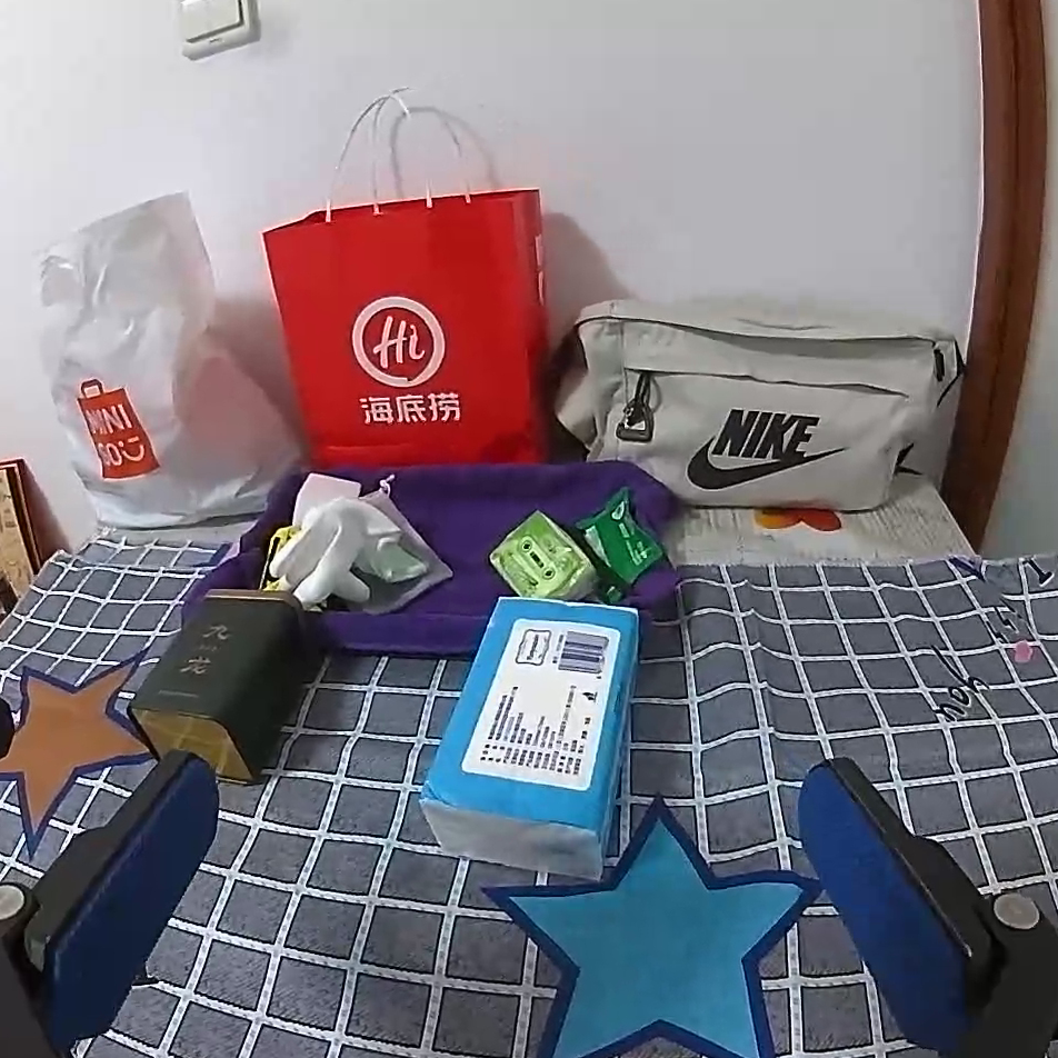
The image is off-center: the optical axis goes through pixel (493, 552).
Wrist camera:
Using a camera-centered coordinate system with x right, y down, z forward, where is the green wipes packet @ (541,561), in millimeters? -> 23, -1, 499
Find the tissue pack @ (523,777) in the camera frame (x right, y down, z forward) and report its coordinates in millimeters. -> 6, 104, 321
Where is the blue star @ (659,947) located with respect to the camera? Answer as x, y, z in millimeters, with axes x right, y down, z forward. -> 72, 187, 290
